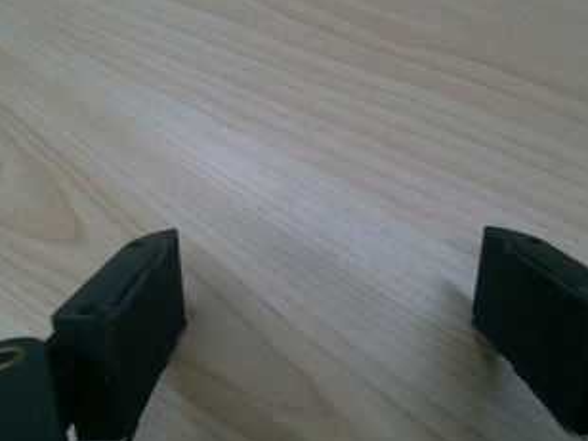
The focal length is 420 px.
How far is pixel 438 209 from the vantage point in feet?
0.40

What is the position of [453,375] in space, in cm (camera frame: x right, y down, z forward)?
(3.8, 3.7, 9.8)

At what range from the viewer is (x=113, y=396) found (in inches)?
2.40

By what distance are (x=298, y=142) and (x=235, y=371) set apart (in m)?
0.07

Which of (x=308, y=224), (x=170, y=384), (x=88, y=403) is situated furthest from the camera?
(x=308, y=224)

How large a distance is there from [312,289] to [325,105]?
0.07 metres

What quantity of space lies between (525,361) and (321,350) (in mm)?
44

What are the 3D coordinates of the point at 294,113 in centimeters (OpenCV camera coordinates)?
(0.0, -3.6, 13.9)

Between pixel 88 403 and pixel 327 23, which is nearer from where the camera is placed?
pixel 88 403

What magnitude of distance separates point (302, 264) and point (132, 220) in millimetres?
50

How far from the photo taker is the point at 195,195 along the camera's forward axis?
0.12 metres

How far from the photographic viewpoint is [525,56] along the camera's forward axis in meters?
0.15

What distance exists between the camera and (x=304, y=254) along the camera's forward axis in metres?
0.11

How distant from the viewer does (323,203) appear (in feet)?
0.40

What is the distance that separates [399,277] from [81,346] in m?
0.08

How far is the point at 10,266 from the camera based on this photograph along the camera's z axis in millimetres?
111

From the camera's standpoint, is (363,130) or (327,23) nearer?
(363,130)

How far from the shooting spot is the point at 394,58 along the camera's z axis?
15.2 centimetres

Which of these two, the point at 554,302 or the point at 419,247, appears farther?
the point at 419,247

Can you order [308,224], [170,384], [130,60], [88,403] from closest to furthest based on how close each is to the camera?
[88,403] → [170,384] → [308,224] → [130,60]

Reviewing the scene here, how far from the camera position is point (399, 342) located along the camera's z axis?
10.1cm

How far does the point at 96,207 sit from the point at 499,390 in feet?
0.38

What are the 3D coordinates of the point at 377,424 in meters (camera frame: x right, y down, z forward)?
(0.019, 0.046, 0.092)
